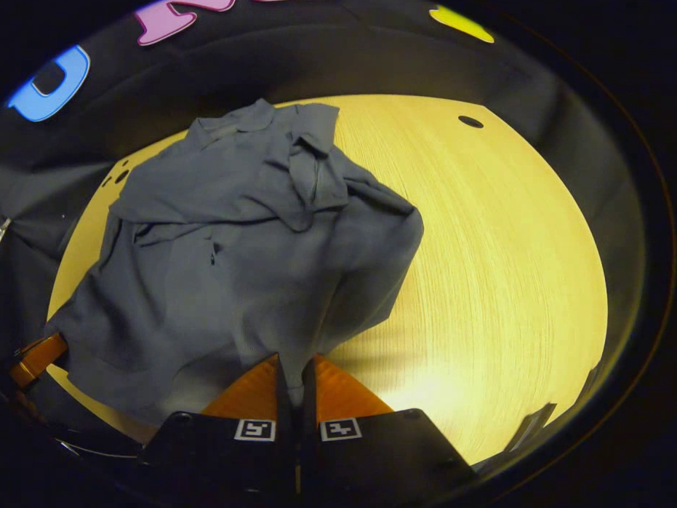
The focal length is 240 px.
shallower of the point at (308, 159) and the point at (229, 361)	point at (229, 361)
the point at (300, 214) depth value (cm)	22
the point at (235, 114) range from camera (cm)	39
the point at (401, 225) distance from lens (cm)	22
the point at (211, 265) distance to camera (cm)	22
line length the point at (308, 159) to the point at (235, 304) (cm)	20
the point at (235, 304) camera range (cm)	19
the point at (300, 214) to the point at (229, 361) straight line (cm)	17
